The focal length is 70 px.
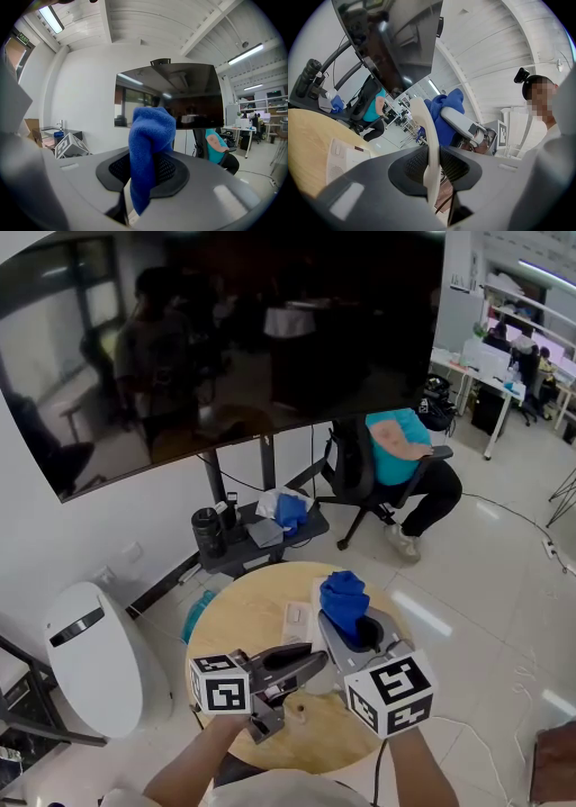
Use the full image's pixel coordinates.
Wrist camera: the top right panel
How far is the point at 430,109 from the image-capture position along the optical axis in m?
0.14

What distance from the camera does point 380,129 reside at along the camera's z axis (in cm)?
104.3

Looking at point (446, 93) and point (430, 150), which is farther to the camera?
point (446, 93)

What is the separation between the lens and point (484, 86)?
1610mm

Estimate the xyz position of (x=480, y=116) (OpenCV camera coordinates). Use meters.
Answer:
(1.850, 0.149, 2.313)

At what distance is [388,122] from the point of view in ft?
8.70

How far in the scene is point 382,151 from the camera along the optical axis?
1285 mm

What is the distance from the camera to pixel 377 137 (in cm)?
98.9

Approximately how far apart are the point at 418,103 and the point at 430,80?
2.72 meters

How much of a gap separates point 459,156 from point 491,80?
2138 millimetres

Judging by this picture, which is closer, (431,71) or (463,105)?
(431,71)

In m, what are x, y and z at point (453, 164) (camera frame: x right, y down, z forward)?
(0.024, 0.060, 0.066)

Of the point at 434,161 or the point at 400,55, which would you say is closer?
the point at 434,161

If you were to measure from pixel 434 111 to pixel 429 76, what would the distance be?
11.170 feet

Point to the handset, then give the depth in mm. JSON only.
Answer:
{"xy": [432, 143], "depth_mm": 98}

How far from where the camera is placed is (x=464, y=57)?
1.42 metres

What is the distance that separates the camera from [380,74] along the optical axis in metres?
0.43

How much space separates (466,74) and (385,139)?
3.11 metres
